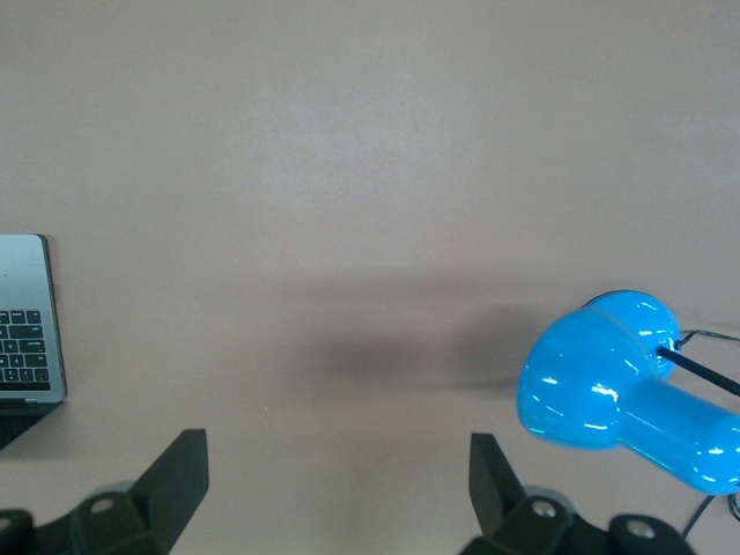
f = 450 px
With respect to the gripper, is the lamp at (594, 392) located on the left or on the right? Right
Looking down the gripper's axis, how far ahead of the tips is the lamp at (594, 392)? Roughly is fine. Roughly 139 mm
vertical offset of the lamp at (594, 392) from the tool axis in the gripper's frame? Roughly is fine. 35 mm down
